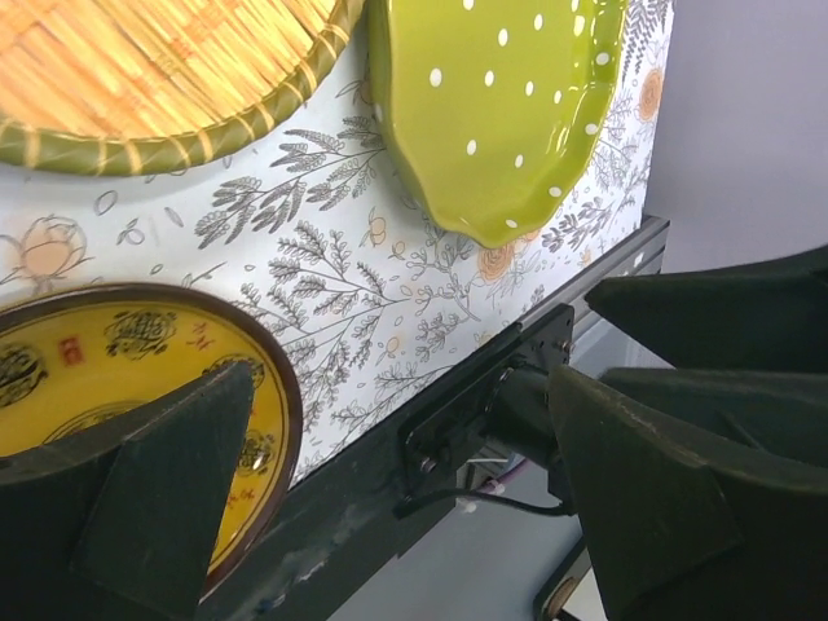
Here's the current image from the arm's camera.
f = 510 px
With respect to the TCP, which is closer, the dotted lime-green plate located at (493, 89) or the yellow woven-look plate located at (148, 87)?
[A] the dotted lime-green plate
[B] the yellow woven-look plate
[B] the yellow woven-look plate
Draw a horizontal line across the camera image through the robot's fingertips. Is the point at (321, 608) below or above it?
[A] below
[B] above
[A] below
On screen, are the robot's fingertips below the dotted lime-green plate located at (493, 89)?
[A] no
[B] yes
[B] yes
